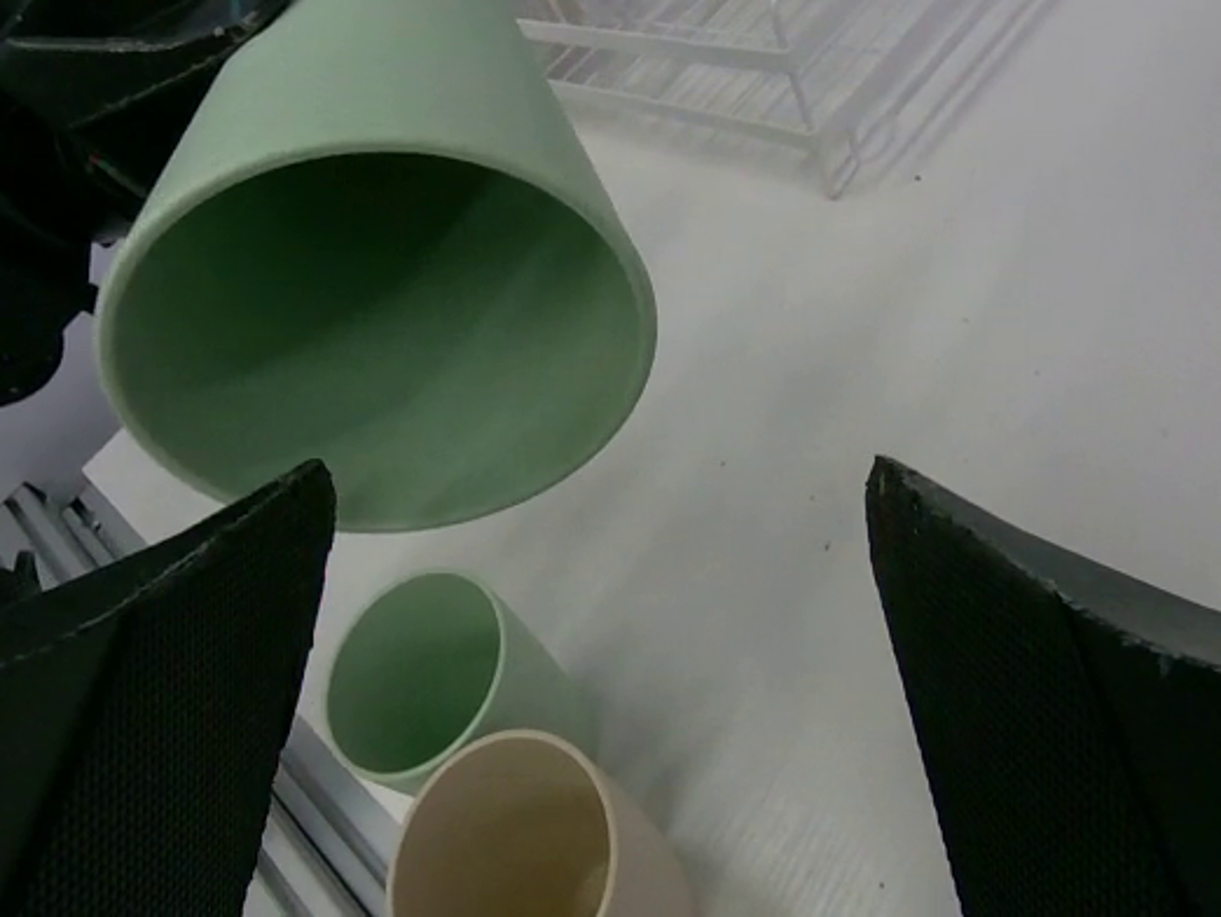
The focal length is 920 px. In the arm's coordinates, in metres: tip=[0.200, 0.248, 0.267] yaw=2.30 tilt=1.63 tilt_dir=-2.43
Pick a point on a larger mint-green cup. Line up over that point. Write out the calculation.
Larger mint-green cup: at (375, 274)
Spot straight below the gripper: (895, 876)
Offset right in the picture ≈ -0.050 m
Offset up in the picture ≈ 0.067 m
Picture right, in the arm's axes = (cos(yaw), sin(yaw)) = (cos(2.30), sin(2.30)) = (-0.666, 0.746)
Picture up, in the arm's axes = (-sin(yaw), cos(yaw)) = (-0.746, -0.666)
Move = offset right × picture right + offset up × picture up = -0.050 × (-0.666, 0.746) + 0.067 × (-0.746, -0.666) = (-0.017, -0.082) m
Target = tip + move = (0.200, 0.248) + (-0.017, -0.082) = (0.183, 0.166) m
Distance to move = √((-0.017)² + (-0.082)²) = 0.084 m
Lined up before the move (within 0.02 m)? 0.084 ≥ 0.02, so no
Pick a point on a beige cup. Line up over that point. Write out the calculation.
Beige cup: at (522, 829)
Spot straight below the gripper: (895, 876)
Offset right in the picture ≈ -0.117 m
Offset up in the picture ≈ 0.015 m
Picture right, in the arm's axes = (cos(yaw), sin(yaw)) = (cos(2.30), sin(2.30)) = (-0.666, 0.746)
Picture up, in the arm's axes = (-sin(yaw), cos(yaw)) = (-0.746, -0.666)
Move = offset right × picture right + offset up × picture up = -0.117 × (-0.666, 0.746) + 0.015 × (-0.746, -0.666) = (0.067, -0.097) m
Target = tip + move = (0.200, 0.248) + (0.067, -0.097) = (0.267, 0.151) m
Distance to move = √(0.067² + (-0.097)²) = 0.118 m
Lined up before the move (within 0.02 m)? 0.118 ≥ 0.02, so no
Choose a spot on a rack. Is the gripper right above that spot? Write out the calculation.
Rack: at (756, 57)
Spot straight below the gripper: (895, 876)
Offset right in the picture ≈ 0.027 m, ignoring height (the point only appears left of the landing spot because of the viewpoint)
Offset up in the picture ≈ 0.368 m
Picture right, in the arm's axes = (cos(yaw), sin(yaw)) = (cos(2.30), sin(2.30)) = (-0.666, 0.746)
Picture up, in the arm's axes = (-sin(yaw), cos(yaw)) = (-0.746, -0.666)
Move = offset right × picture right + offset up × picture up = 0.027 × (-0.666, 0.746) + 0.368 × (-0.746, -0.666) = (-0.293, -0.225) m
Target = tip + move = (0.200, 0.248) + (-0.293, -0.225) = (-0.093, 0.023) m
Distance to move = √((-0.293)² + (-0.225)²) = 0.369 m
Lined up (within 0.02 m)? 0.369 ≥ 0.02, so no
